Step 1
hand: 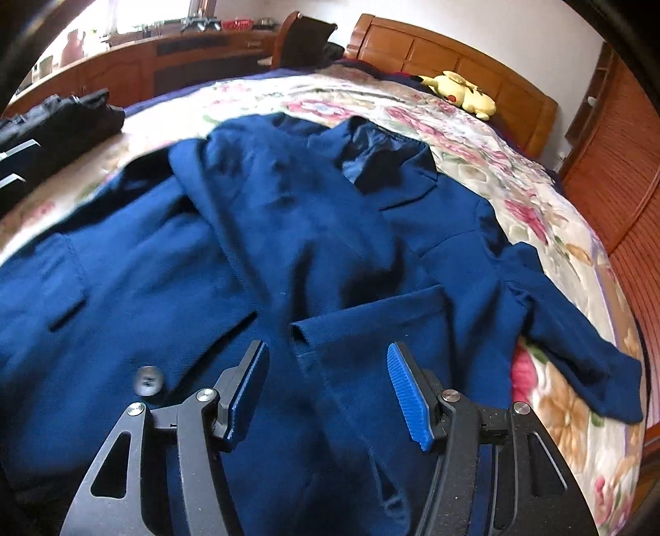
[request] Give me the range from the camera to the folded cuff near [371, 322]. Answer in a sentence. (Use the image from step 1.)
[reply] From where the picture was taken, the folded cuff near [371, 322] is about 13.7 cm away.
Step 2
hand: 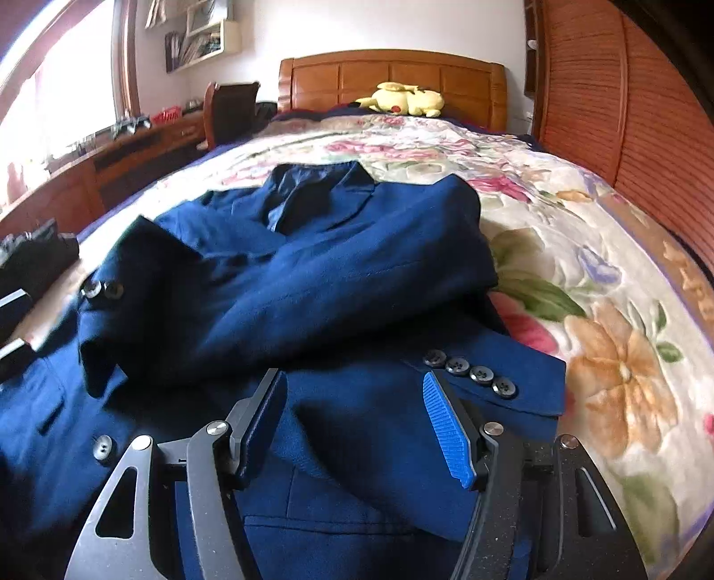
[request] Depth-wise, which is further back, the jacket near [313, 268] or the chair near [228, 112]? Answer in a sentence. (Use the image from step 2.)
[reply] Between the jacket near [313, 268] and the chair near [228, 112], the object deeper in the scene is the chair.
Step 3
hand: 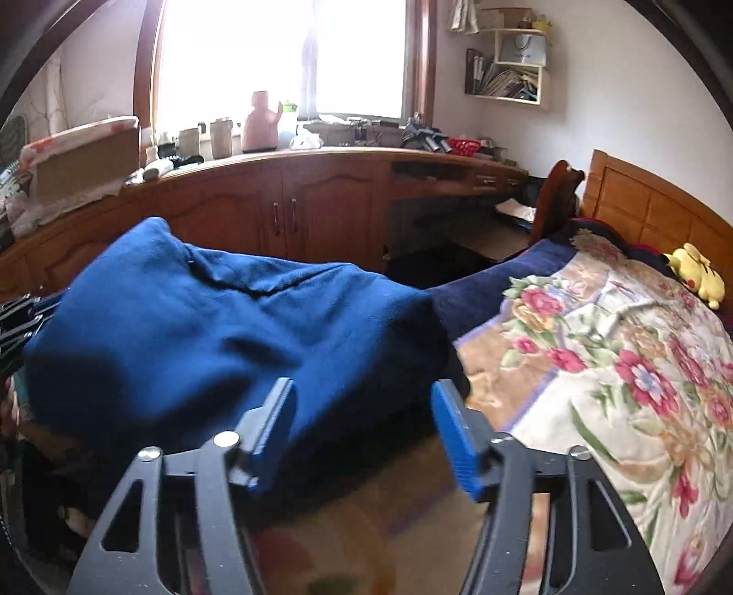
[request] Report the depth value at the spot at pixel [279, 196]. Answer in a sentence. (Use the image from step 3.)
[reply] The scene depth at the spot at pixel [279, 196] is 71.5 cm.
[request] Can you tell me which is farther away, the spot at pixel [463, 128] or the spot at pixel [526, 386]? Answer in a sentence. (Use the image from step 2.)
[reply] For the spot at pixel [463, 128] versus the spot at pixel [526, 386], the deeper object is the spot at pixel [463, 128].
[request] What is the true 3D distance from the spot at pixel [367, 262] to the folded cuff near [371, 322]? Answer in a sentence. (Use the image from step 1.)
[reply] The distance of the spot at pixel [367, 262] from the folded cuff near [371, 322] is about 5.2 cm.
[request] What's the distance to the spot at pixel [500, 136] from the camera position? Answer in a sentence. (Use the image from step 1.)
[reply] The image puts the spot at pixel [500, 136] at a depth of 96.4 cm.
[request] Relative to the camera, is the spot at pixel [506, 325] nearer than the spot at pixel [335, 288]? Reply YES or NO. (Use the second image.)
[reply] NO
